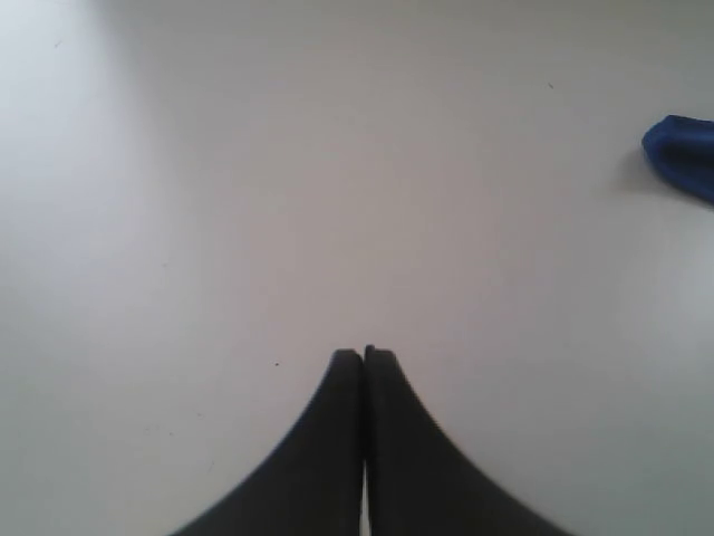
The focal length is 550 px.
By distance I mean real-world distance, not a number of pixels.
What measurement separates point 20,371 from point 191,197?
0.122 m

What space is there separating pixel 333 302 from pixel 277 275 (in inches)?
1.31

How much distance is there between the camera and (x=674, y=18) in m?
0.443

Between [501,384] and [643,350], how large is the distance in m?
0.069

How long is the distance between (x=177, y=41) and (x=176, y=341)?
10.74 inches

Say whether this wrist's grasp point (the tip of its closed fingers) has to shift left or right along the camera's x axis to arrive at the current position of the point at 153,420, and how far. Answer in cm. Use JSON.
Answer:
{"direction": "left", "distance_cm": 8.5}

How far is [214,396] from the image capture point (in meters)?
0.236

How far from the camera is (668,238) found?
29.5 cm

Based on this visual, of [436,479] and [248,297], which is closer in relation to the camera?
[436,479]

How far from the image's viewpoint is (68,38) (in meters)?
0.432

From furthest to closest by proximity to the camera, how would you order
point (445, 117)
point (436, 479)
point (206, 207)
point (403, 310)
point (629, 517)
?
point (445, 117) → point (206, 207) → point (403, 310) → point (629, 517) → point (436, 479)

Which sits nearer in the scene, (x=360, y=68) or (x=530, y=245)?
(x=530, y=245)

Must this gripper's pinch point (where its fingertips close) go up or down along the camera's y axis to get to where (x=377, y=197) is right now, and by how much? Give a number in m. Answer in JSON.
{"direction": "up", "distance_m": 0.059}

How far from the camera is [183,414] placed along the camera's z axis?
9.11 inches

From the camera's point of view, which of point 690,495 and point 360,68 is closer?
point 690,495

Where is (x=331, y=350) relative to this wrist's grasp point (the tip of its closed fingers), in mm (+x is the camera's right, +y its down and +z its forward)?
(-12, 17, 131)

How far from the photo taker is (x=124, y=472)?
0.216 m

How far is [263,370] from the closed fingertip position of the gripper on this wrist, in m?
0.134

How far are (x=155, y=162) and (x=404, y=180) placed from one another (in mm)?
152

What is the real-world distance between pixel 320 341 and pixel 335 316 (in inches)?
0.59

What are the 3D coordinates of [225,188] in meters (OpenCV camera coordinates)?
(-0.076, -0.032, 0.323)

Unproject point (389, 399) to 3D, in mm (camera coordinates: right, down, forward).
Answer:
(6, 26, 93)

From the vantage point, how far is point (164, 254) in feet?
0.949

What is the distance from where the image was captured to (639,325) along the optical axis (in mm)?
259

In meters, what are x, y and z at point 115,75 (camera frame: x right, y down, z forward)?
(-0.173, -0.121, 0.400)

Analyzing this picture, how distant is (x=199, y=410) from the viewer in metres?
0.232

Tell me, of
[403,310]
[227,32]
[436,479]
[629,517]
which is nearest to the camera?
[436,479]
